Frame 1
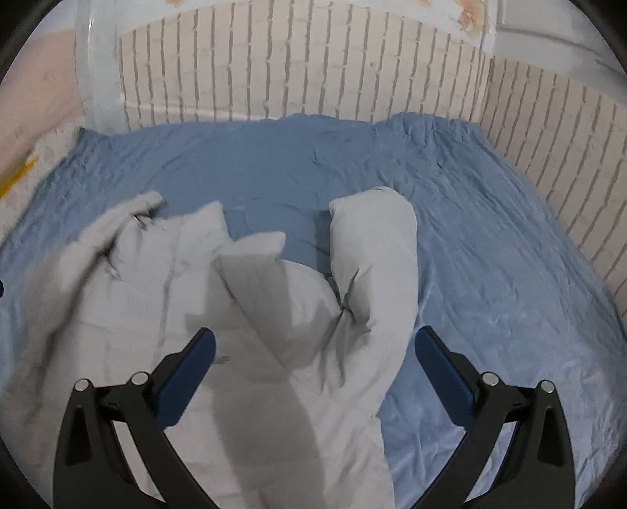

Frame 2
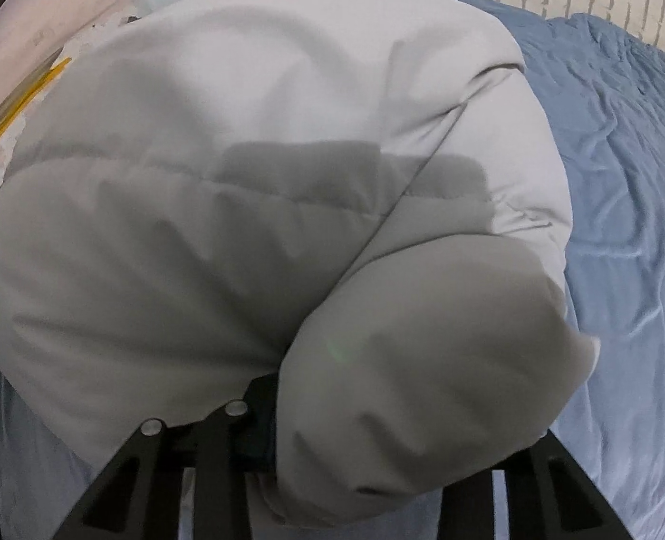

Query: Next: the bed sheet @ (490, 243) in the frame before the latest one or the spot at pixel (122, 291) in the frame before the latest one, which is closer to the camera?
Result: the spot at pixel (122, 291) in the frame before the latest one
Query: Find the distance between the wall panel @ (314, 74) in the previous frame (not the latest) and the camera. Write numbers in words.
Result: seventy-seven centimetres
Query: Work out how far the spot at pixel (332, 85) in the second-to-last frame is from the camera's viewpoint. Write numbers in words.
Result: eighty-one centimetres
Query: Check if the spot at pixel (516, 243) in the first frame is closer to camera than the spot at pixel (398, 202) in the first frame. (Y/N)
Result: N
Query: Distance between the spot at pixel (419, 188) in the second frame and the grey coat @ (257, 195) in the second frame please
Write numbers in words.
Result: six centimetres
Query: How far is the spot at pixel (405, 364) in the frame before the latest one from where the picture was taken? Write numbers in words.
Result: twenty-six centimetres
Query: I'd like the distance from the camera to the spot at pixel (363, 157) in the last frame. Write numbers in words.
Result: ten centimetres
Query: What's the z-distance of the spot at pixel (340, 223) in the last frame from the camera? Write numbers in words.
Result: ten centimetres
